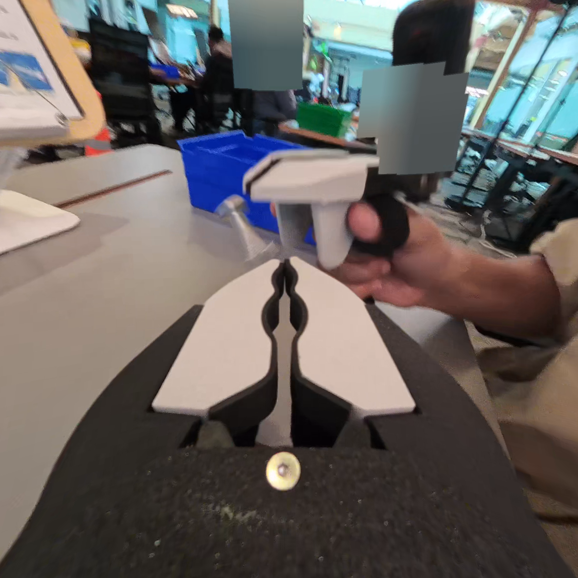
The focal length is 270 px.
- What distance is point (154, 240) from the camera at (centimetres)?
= 37.5
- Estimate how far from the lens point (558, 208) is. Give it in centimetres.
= 228.4
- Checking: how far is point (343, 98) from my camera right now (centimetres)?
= 321.0
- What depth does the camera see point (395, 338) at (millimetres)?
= 83
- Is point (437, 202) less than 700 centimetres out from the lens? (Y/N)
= Y
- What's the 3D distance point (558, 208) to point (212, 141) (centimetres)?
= 302.0
